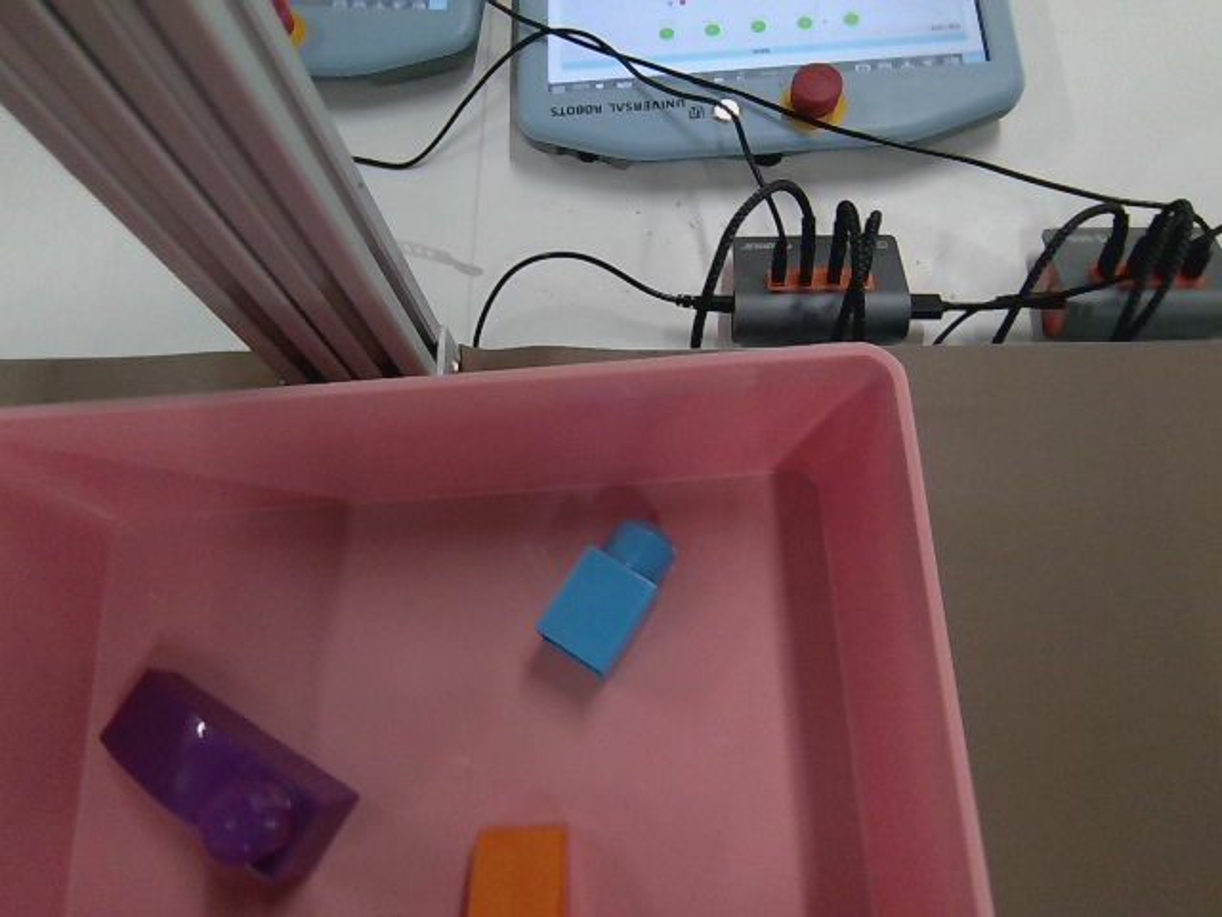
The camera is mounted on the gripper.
How wide should I open the fingers to get around the purple block seen at (264, 810), in metres?
0.043 meters.
How long would the purple block seen at (264, 810) be if I held it up to a ruler, in metres?
0.092 meters.
Measure the straight-line distance from the purple block seen at (264, 810) to the orange block seen at (520, 864). Measure in metres.
0.088 meters.
